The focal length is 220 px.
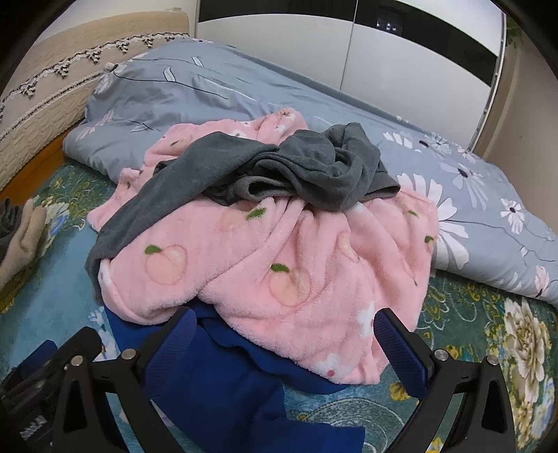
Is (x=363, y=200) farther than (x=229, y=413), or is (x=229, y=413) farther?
(x=363, y=200)

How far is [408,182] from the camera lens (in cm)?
33.4

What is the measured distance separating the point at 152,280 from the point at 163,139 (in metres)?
0.353

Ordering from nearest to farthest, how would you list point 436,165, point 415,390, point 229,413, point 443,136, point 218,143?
point 415,390 < point 229,413 < point 218,143 < point 436,165 < point 443,136

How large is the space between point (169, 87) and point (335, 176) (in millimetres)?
608

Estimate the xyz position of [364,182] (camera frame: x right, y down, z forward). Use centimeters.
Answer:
(10.0, -7.6, 24.1)

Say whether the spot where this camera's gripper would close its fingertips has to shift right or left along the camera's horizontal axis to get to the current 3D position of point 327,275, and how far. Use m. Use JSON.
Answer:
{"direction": "right", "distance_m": 0.040}

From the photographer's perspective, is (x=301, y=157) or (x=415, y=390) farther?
(x=301, y=157)

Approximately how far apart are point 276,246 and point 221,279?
5.9 centimetres

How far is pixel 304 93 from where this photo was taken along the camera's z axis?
0.666m

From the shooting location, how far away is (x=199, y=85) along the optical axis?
0.465 meters

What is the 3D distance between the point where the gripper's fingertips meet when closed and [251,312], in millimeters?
58

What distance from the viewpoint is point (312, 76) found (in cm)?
104.1

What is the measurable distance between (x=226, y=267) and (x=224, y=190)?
0.094 m

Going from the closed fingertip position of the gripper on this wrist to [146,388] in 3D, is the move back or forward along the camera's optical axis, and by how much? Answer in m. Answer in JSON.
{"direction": "back", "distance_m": 0.076}

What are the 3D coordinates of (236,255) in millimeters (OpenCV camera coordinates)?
(-41, 10, 190)

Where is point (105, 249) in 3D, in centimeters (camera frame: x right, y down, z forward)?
(-20.2, 0.5, 18.3)

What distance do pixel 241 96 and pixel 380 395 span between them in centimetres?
70.1

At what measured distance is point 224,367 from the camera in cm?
18.8

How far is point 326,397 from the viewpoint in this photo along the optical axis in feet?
0.623

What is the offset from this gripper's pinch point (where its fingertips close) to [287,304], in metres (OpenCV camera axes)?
(0.003, 0.017, 0.056)

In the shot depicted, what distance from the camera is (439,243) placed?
0.870 ft

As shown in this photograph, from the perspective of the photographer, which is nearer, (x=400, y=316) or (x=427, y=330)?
(x=400, y=316)

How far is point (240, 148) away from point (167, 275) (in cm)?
16.2

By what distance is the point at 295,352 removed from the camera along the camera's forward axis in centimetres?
16.4

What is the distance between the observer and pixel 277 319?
177 mm

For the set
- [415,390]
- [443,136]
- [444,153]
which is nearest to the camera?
[415,390]
